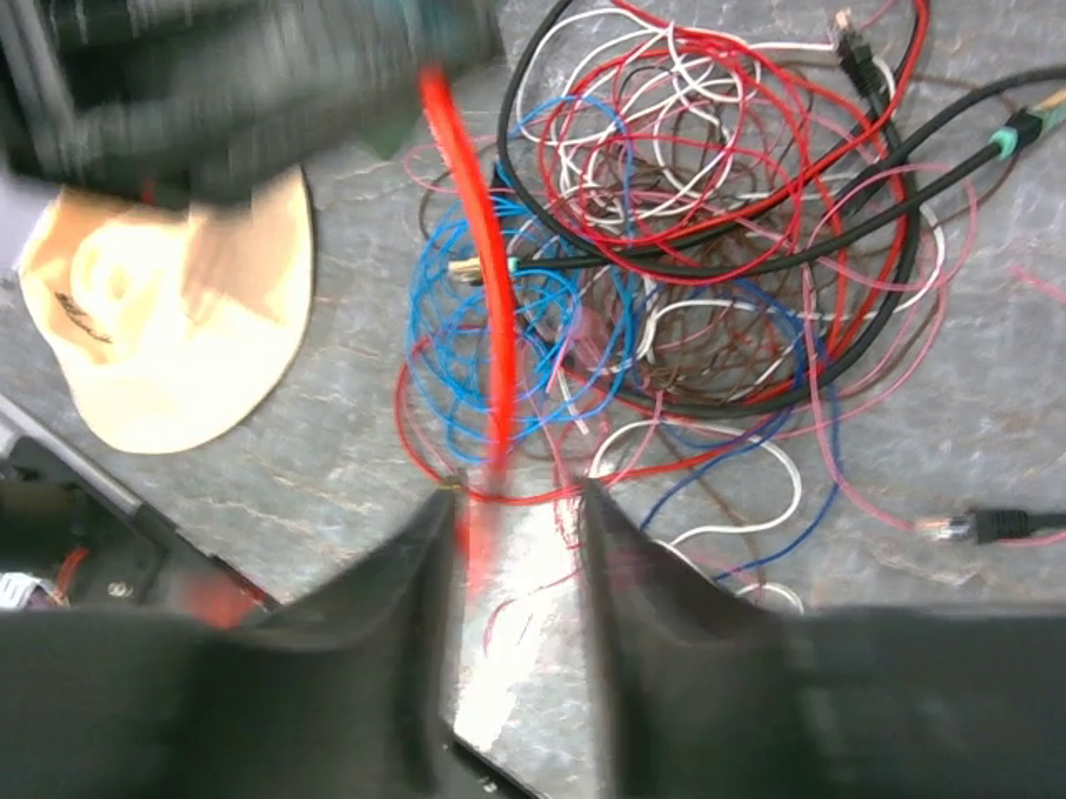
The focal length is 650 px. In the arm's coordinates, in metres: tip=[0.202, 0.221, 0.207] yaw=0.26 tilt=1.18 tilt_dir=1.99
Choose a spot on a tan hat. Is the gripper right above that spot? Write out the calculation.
Tan hat: at (172, 317)
Where the gripper would land: (673, 544)
Error right in the picture ~ -0.286 m
Error up in the picture ~ 0.145 m
Picture right, in the arm's axes = (cos(yaw), sin(yaw)) = (cos(0.26), sin(0.26)) = (0.966, 0.257)
Picture up, in the arm's axes = (-sin(yaw), cos(yaw)) = (-0.257, 0.966)
Move = error right * picture right + error up * picture up = -0.286 * (0.966, 0.257) + 0.145 * (-0.257, 0.966) = (-0.314, 0.067) m
Goal = tip + move = (0.202, 0.221) + (-0.314, 0.067) = (-0.112, 0.288) m
Distance to move = sqrt((-0.314)**2 + 0.067**2) = 0.321 m
Lined up (within 0.02 m)? 0.321 >= 0.02, so no
